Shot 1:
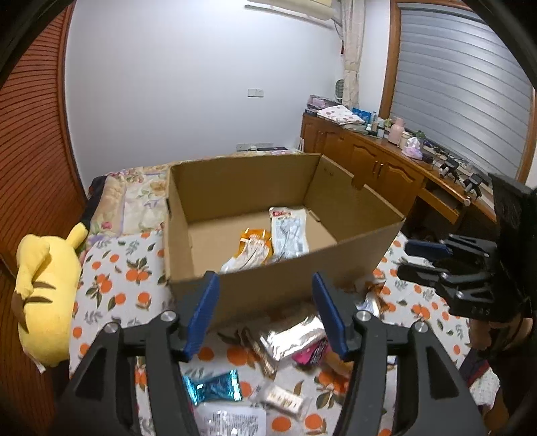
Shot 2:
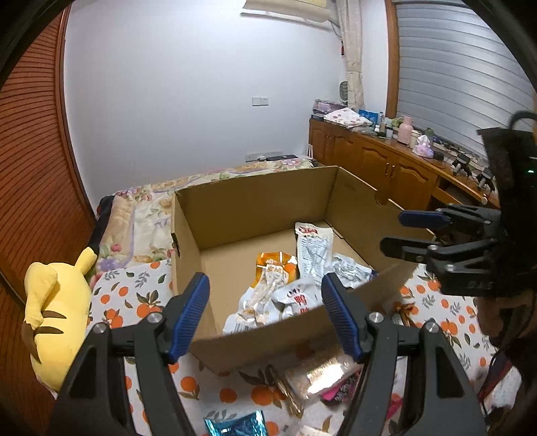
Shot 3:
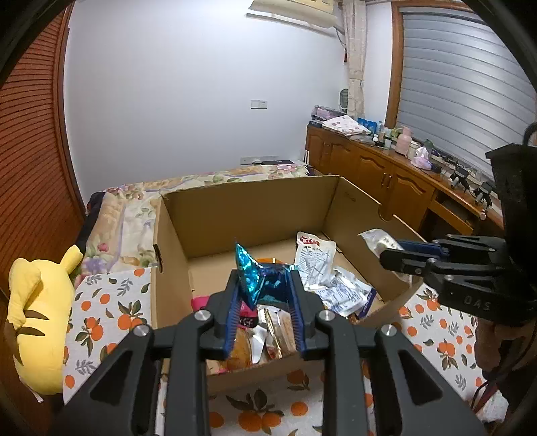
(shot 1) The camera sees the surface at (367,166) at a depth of 1.50 meters.
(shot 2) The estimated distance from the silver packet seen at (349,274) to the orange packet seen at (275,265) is 0.12 meters.
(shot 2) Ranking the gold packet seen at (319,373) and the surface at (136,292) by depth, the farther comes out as the surface at (136,292).
